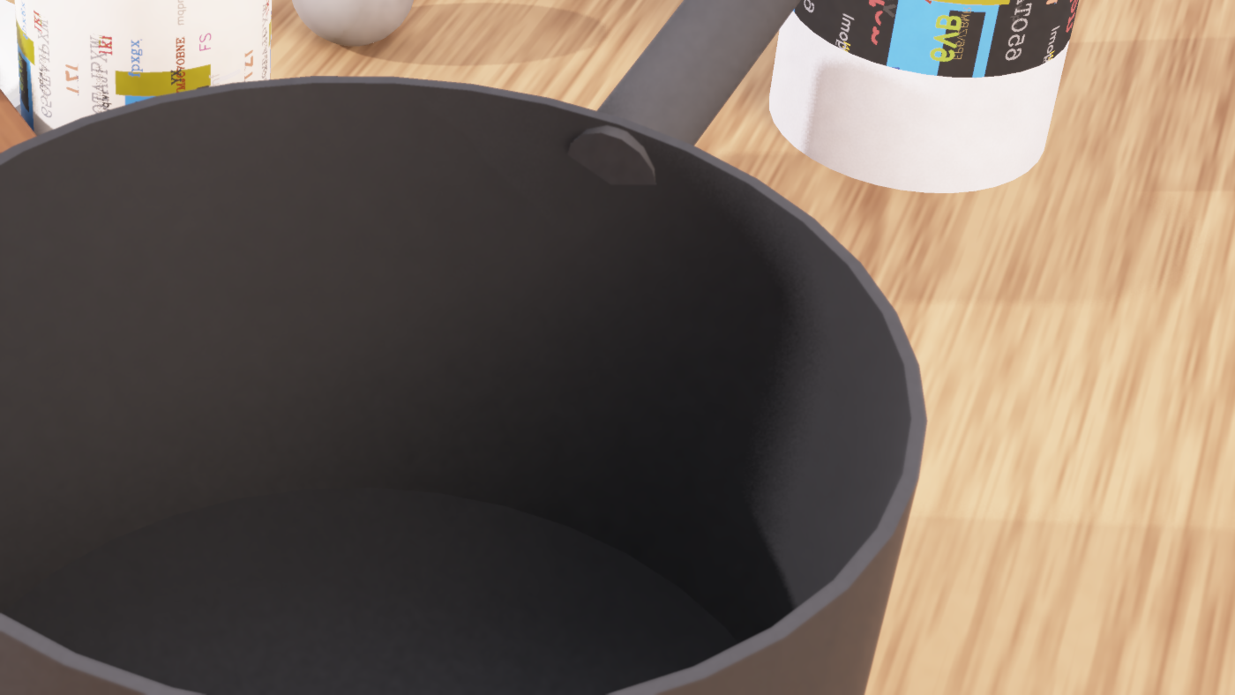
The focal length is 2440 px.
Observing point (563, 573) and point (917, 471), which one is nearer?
point (917, 471)

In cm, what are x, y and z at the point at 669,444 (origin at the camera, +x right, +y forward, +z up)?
(1.2, 55.8, -2.2)

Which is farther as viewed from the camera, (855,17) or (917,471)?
(855,17)

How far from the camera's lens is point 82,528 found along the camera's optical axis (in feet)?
1.833

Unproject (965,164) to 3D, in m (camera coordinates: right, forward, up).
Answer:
(0.104, 0.733, 0.055)

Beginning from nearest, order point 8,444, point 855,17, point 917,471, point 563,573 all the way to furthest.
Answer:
point 917,471 → point 8,444 → point 563,573 → point 855,17

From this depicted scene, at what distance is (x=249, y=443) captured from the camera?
576mm

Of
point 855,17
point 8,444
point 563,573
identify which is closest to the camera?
point 8,444

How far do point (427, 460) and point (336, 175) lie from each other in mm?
82

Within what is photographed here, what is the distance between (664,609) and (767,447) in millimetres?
57

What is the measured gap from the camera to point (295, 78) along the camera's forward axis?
528 millimetres

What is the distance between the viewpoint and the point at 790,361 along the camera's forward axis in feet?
1.693

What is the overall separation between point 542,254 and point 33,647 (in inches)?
7.79

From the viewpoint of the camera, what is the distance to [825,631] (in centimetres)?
41.1

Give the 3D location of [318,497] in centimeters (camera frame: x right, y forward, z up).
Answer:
(-7.2, 58.8, -3.6)

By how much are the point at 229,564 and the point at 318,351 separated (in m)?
0.053

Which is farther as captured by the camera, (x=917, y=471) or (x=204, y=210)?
(x=204, y=210)

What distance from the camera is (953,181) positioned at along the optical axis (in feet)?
2.413

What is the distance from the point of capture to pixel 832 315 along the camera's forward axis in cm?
49.8

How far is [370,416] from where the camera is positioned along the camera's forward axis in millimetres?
581

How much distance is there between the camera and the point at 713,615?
22.31 inches

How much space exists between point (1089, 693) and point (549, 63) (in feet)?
0.997

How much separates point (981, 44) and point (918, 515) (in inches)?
6.49
